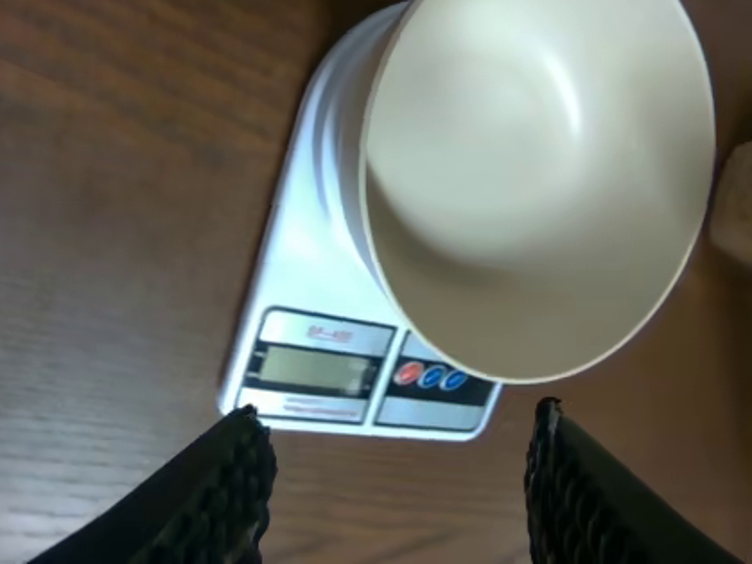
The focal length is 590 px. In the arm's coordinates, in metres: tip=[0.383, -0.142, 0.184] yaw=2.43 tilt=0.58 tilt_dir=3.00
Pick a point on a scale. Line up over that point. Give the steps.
Scale: pixel (334, 369)
Where the gripper would land: (197, 258)
Offset right in the image ≈ 0.058 m
Offset up in the image ≈ -0.056 m
Image right, in the arm's axes = (cos(yaw), sin(yaw)) = (cos(2.43), sin(2.43)) = (-0.757, 0.653)
Image up, in the arm's axes = (-sin(yaw), cos(yaw)) = (-0.653, -0.757)
Move = offset right × image right + offset up × image up = 0.058 × (-0.757, 0.653) + (-0.056) × (-0.653, -0.757) = (-0.007, 0.080) m
Target = tip + move = (0.383, -0.142) + (-0.007, 0.080) = (0.376, -0.062) m
Length of the move = √((-0.007)² + 0.080²) = 0.080 m
Lined up to begin with (within 0.02 m)? 0.080 ≥ 0.02, so no
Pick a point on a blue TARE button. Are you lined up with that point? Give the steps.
Blue TARE button: pixel (433, 374)
Where the gripper would land: (197, 258)
Offset right in the image ≈ 0.111 m
Offset up in the image ≈ -0.068 m
Image right, in the arm's axes = (cos(yaw), sin(yaw)) = (cos(2.43), sin(2.43)) = (-0.757, 0.653)
Image up, in the arm's axes = (-sin(yaw), cos(yaw)) = (-0.653, -0.757)
Move = offset right × image right + offset up × image up = 0.111 × (-0.757, 0.653) + (-0.068) × (-0.653, -0.757) = (-0.040, 0.124) m
Target = tip + move = (0.383, -0.142) + (-0.040, 0.124) = (0.343, -0.018) m
Length of the move = √((-0.040)² + 0.124²) = 0.130 m
Lined up (within 0.02 m)? 0.130 ≥ 0.02, so no
